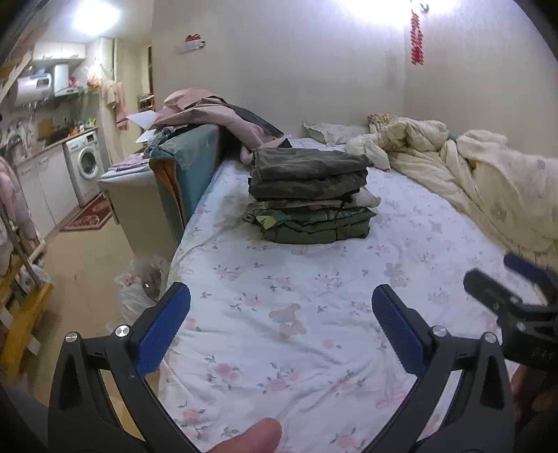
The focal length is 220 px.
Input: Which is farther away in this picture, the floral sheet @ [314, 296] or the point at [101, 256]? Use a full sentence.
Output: For the floral sheet @ [314, 296] versus the point at [101, 256], the deeper object is the point at [101, 256].
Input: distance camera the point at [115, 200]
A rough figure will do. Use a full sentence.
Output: The point at [115, 200] sits 65 centimeters from the camera.
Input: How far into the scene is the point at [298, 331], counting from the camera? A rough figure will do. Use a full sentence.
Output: Relative to the camera, the point at [298, 331] sits at a depth of 29 centimeters.
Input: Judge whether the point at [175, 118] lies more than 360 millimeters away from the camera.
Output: Yes.
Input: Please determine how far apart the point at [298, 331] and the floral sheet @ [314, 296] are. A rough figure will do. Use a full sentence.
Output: The segment joining the point at [298, 331] and the floral sheet @ [314, 296] has a length of 8 centimeters.
